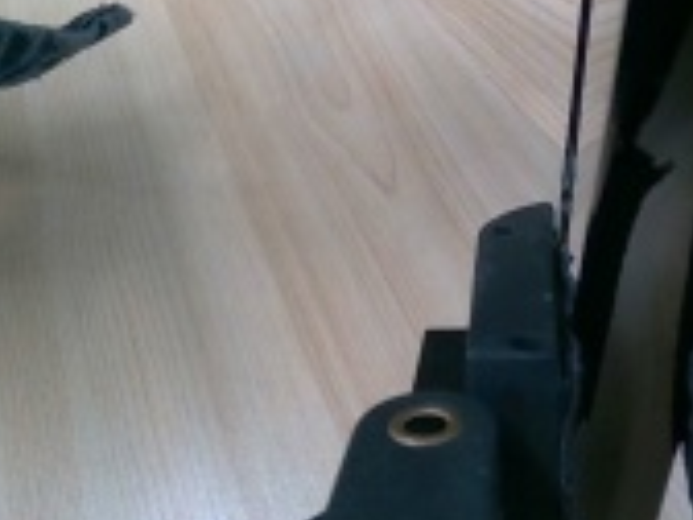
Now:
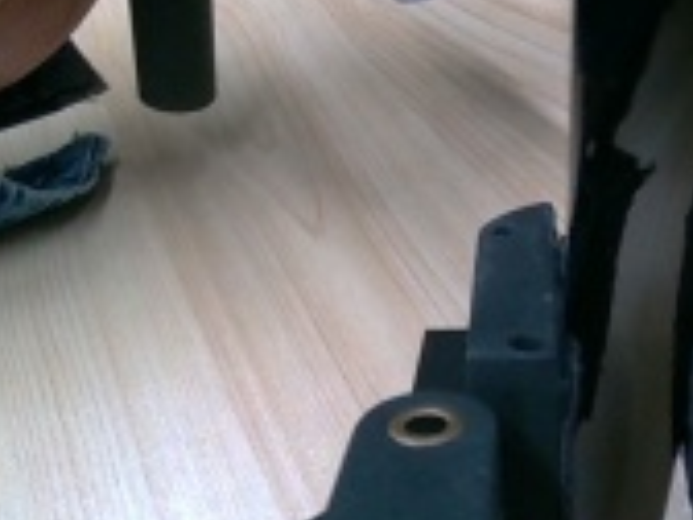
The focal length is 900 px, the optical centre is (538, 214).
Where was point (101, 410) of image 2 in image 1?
[174, 346]
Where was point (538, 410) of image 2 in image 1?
on the gripper
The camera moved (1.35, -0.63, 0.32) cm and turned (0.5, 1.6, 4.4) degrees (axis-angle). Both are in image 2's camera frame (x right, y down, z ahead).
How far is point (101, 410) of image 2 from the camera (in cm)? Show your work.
In image 1: (174, 346)
Lens distortion: small
Corrected for the turn = (174, 346) rotated by (-0.5, -1.6, -4.4) degrees = (156, 385)
Disparity in x = 156 - 101 = 55 px
Pixels from centre = 156 - 538 = -382 px
Depth = (focal length * move right - pixels from centre * move ahead) / disparity = (900 * 1.35 - (-382) * 0.32) / 55 = (1215 - (-122.24)) / 55 = 1337.24 / 55 = 24.3 cm
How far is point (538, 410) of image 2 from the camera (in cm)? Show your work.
In image 1: it moves with the camera, so can't triangulate
Estimated depth: about 7.6 cm
